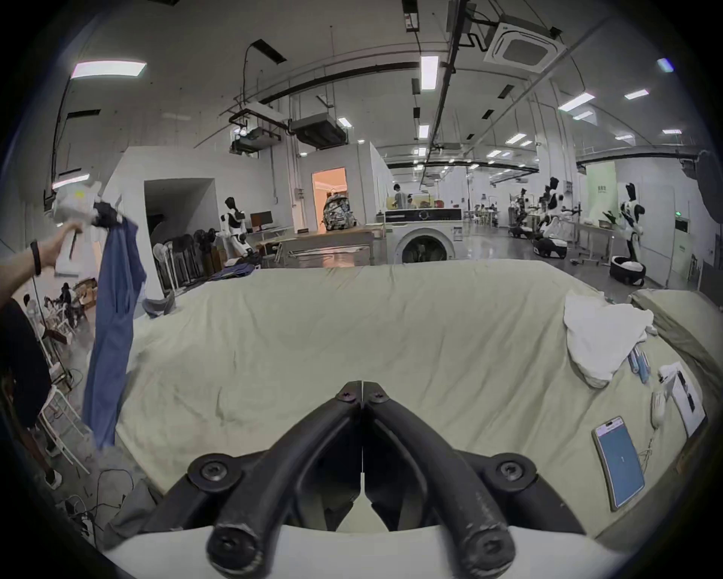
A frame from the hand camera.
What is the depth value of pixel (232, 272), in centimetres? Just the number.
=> 113.4
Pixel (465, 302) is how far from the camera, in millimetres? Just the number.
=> 581
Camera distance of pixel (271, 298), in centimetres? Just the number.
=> 76.9
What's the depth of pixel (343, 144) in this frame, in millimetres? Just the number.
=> 5696
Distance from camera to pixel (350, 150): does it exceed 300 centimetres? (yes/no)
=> Yes.
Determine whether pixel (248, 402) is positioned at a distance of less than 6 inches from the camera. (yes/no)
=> No.
